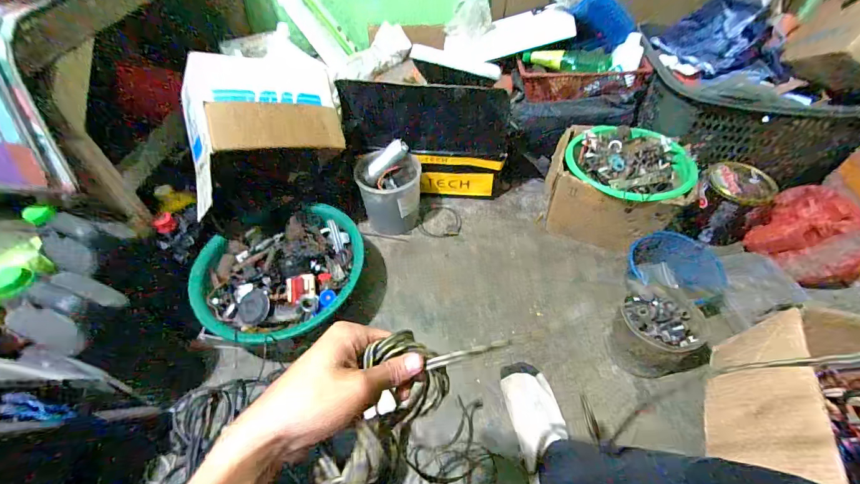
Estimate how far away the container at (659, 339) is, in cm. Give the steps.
Edges: (609, 333), (707, 333)
Physical size ≈ 19.4 cm
Size in pixels = 707 − 609 = 98 px
Focal length ≈ 380 px
Distance from the camera = focal length × physical size / size in pixels = 380 × 19.4 / 98 = 75.2 cm
